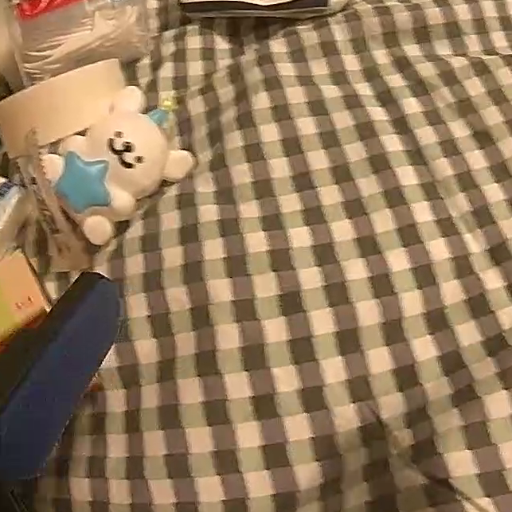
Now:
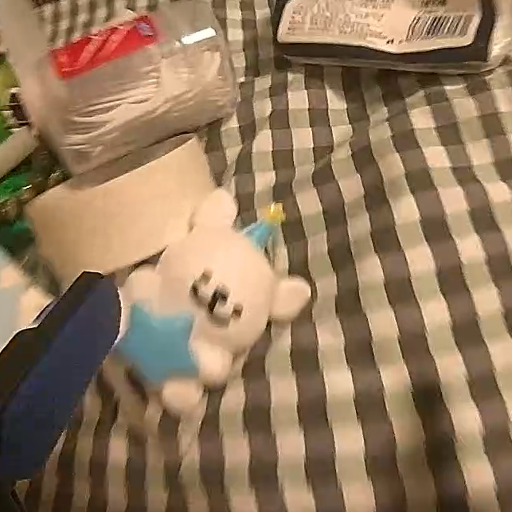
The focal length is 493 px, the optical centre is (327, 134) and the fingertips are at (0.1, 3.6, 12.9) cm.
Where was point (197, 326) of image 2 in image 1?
[110, 170]
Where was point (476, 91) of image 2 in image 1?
[319, 27]
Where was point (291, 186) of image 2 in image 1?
[184, 98]
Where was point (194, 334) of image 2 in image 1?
[108, 177]
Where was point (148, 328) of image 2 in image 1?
[76, 171]
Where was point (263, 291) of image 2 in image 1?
[159, 150]
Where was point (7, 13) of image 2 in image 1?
out of view
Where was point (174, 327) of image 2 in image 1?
[94, 171]
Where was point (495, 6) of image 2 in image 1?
out of view
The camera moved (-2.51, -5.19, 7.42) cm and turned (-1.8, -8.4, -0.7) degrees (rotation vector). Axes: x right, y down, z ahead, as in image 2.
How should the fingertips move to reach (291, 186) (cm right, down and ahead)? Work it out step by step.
Match in image 1: (184, 98)
Lens distortion: small
With the camera's turn undone = (184, 98) rotated by (1.8, 8.4, 0.7) degrees = (260, 82)
Shift in y = 82 - 186 = -104 px
Pixels from centre = 82 - 134 = -52 px
Depth = (focal length × move down - pixels from centre × move ahead) / shift = (493 × (-5.19) - (-52) × 7.42) / (-104) = (-2558.67 - (-385.84)) / (-104) = -2172.83 / (-104) = 20.9 cm
Right of the camera = (x - centre x) × depth / focal length = (291 - 327) × 20.9 / 493 = -1.5 cm
Down from the camera = (y - centre y) × depth / focal length = (186 - 134) × 20.9 / 493 = 2.2 cm
Offset = (right, down, depth) - fingertips = (-1.5, 2.2, 20.9) - (0.1, 3.6, 12.9) = (-1.6, -1.4, 8.0) cm
Would closing now pinch that exact spot? no
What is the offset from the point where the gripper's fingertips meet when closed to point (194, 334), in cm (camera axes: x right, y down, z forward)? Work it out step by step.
Match in image 1: (108, 177)
Lens distortion: too large to triangulate
Depth by eye ≈ 14.1 cm
Right of the camera ≈ -4.2 cm
Down from the camera ≈ 6.3 cm
Offset = (right, down, depth) - fingertips = (-4.2, 6.3, 14.1) - (0.1, 3.6, 12.9) = (-4.3, 2.7, 1.2) cm
Would closing now pinch that exact spot? no
